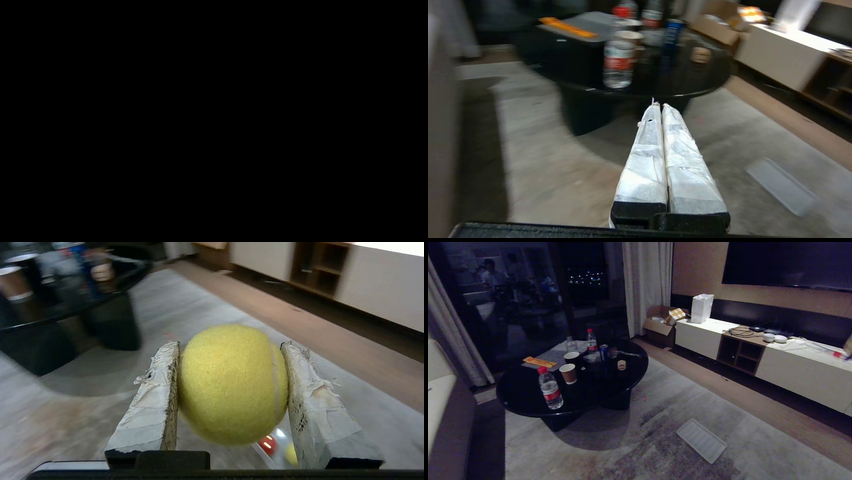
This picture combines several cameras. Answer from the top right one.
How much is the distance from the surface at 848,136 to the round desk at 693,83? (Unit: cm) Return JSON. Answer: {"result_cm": 133.9}
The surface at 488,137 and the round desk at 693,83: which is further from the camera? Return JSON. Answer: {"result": "surface at 488,137"}
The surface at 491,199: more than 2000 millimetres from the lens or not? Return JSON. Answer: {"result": false}
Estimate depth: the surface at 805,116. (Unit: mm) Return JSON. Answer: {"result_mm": 1495}
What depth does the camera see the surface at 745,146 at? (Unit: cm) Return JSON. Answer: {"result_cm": 116.8}
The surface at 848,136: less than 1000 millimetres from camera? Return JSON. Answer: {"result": false}
